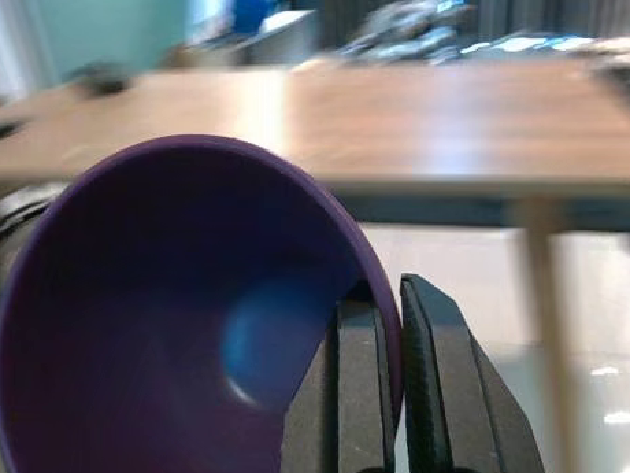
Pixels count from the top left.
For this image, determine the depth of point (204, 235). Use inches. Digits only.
5.4
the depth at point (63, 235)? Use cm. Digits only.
11.5
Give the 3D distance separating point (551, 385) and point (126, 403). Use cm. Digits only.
71.2
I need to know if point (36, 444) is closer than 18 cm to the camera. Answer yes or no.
yes
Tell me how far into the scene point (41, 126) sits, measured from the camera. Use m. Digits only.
0.907
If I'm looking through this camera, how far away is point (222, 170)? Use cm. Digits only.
11.0
